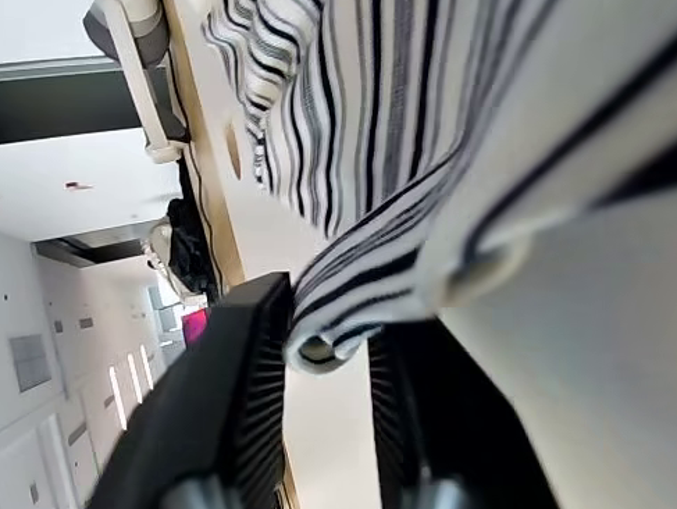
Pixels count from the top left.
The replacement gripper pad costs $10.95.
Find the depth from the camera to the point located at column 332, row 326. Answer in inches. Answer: About 3 inches
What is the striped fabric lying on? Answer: A white tabletop
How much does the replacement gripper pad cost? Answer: The replacement gripper pad costs $10.95.
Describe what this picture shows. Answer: Black gripper fingers hold part of a black-and-white striped cloth over a white table, with a bright indoor room in the background.
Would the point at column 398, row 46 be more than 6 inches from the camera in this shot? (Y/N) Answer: N
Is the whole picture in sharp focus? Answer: No, parts of it are blurry, especially the areas close to the camera.
